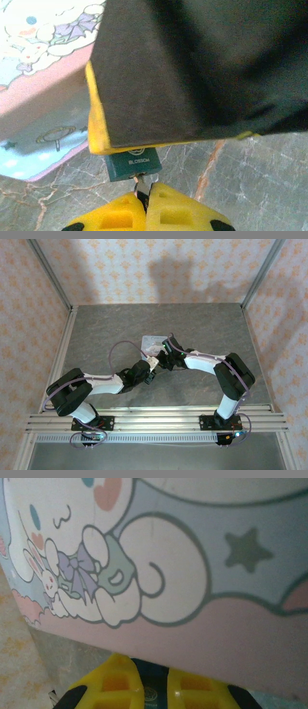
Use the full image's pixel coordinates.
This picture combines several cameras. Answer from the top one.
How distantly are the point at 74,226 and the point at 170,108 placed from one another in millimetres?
47

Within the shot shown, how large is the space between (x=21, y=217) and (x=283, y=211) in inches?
6.60

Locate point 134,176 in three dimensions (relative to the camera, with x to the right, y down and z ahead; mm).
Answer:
(-8, 26, 88)

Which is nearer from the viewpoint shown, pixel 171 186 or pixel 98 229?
pixel 98 229

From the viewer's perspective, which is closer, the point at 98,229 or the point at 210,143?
the point at 98,229

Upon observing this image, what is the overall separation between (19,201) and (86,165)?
0.168ft

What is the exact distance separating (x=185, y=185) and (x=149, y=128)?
0.100 m

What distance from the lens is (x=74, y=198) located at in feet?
0.450

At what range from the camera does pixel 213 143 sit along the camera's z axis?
0.150m

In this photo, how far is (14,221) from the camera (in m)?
0.132

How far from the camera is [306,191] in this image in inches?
5.25

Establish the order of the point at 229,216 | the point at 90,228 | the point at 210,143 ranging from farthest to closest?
the point at 210,143
the point at 229,216
the point at 90,228

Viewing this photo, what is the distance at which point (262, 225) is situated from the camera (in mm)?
126

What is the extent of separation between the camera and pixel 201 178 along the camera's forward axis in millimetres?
140

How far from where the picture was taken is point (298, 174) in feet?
0.452

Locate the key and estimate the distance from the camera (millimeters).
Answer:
(141,186), 86 millimeters

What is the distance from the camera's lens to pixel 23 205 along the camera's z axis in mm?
136

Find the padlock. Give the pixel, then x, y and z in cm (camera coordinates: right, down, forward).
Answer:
[133,165], at (-0.8, 2.1, 8.5)

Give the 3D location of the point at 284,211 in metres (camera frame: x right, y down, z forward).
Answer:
(0.080, 0.059, 0.129)
